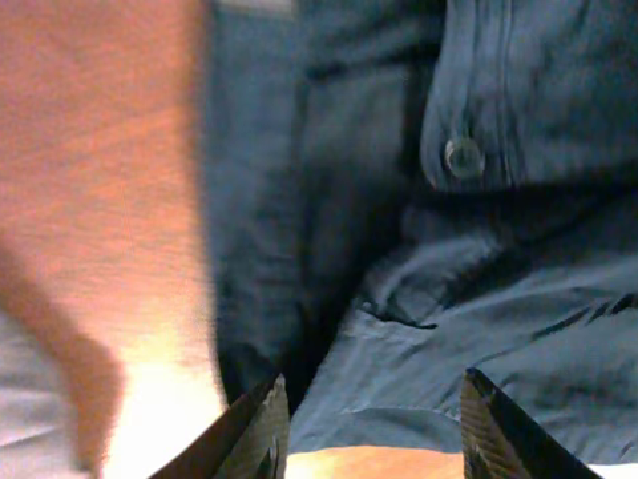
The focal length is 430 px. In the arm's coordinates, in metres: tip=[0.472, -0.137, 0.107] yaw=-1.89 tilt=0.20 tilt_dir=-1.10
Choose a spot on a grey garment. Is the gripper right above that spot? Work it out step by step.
Grey garment: pixel (11, 407)
Spot straight below the gripper: (339, 235)
Offset right in the image ≈ -0.143 m
Offset up in the image ≈ -0.064 m
Image right, in the arm's axes = (cos(yaw), sin(yaw)) = (cos(-1.89), sin(-1.89)) = (-0.314, -0.949)
Image up, in the arm's axes = (-sin(yaw), cos(yaw)) = (0.949, -0.314)
Move = offset right * image right + offset up * image up = -0.143 * (-0.314, -0.949) + (-0.064) * (0.949, -0.314) = (-0.016, 0.156) m
New position = tip + move = (0.472, -0.137) + (-0.016, 0.156) = (0.456, 0.019) m
Length of the move = sqrt((-0.016)^2 + 0.156^2) = 0.157 m
Lined up (within 0.02 m)? 0.157 >= 0.02, so no
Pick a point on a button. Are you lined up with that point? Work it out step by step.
Button: pixel (463, 153)
Spot straight below the gripper: (339, 235)
Offset right in the image ≈ 0.058 m
Offset up in the image ≈ 0.038 m
Image right, in the arm's axes = (cos(yaw), sin(yaw)) = (cos(-1.89), sin(-1.89)) = (-0.314, -0.949)
Image up, in the arm's axes = (-sin(yaw), cos(yaw)) = (0.949, -0.314)
Move = offset right * image right + offset up * image up = 0.058 * (-0.314, -0.949) + 0.038 * (0.949, -0.314) = (0.018, -0.067) m
New position = tip + move = (0.472, -0.137) + (0.018, -0.067) = (0.490, -0.204) m
Length of the move = sqrt(0.018^2 + (-0.067)^2) = 0.069 m
Lined up (within 0.02 m)? 0.069 >= 0.02, so no
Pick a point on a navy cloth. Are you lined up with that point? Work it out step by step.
Navy cloth: pixel (578, 268)
Spot straight below the gripper: (339, 235)
Offset right in the image ≈ 0.116 m
Offset up in the image ≈ -0.015 m
Image right, in the arm's axes = (cos(yaw), sin(yaw)) = (cos(-1.89), sin(-1.89)) = (-0.314, -0.949)
Image up, in the arm's axes = (-sin(yaw), cos(yaw)) = (0.949, -0.314)
Move = offset right * image right + offset up * image up = 0.116 * (-0.314, -0.949) + (-0.015) * (0.949, -0.314) = (-0.051, -0.105) m
New position = tip + move = (0.472, -0.137) + (-0.051, -0.105) = (0.421, -0.242) m
Length of the move = sqrt((-0.051)^2 + (-0.105)^2) = 0.117 m
Lined up (within 0.02 m)? 0.117 >= 0.02, so no
